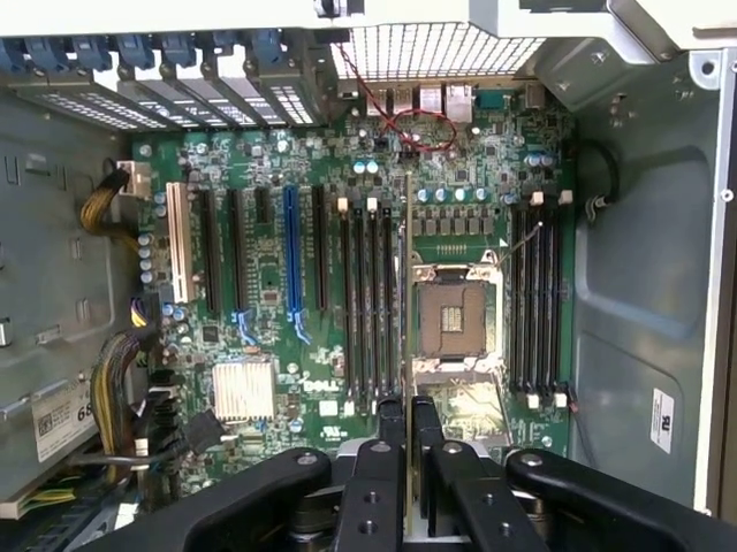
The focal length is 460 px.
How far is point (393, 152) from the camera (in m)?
0.328
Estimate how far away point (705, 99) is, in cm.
18.8
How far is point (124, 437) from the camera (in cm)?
27.8
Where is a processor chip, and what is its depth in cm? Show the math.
Pixel: (451, 307)
Edges: (452, 283), (452, 357)
Span in pixels = 357 - 283 = 74 px
Actual span: about 5.6 cm
Depth = focal length * actual span / span in pixels = 460 * 5.6 / 74 = 34.8 cm
